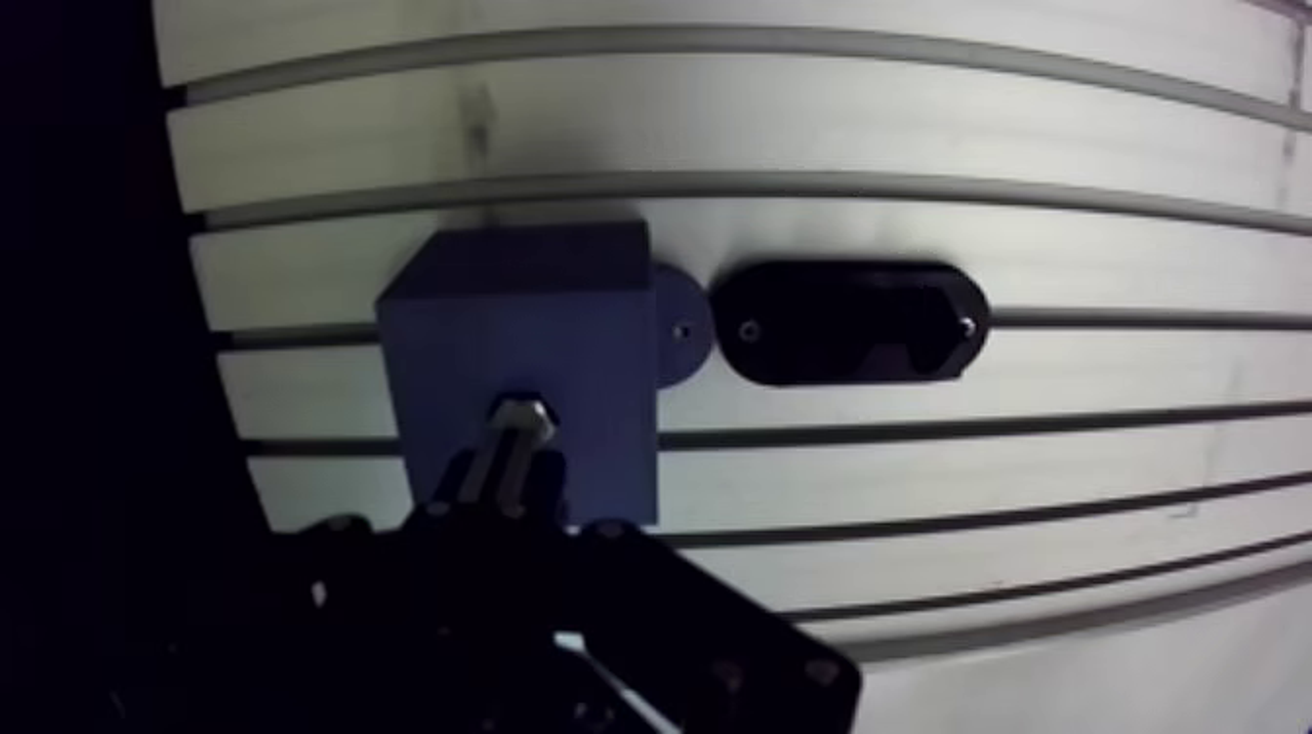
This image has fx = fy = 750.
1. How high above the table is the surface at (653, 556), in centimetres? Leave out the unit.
15.4
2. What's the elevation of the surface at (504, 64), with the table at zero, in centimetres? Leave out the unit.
0.0
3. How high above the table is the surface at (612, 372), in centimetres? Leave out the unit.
7.0
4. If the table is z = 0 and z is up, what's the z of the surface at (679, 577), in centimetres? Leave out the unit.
15.9
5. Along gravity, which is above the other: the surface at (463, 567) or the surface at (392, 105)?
surface at (463, 567)
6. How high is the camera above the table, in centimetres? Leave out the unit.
25.1
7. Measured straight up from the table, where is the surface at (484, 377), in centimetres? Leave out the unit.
7.1
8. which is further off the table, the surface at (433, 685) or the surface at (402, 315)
surface at (433, 685)
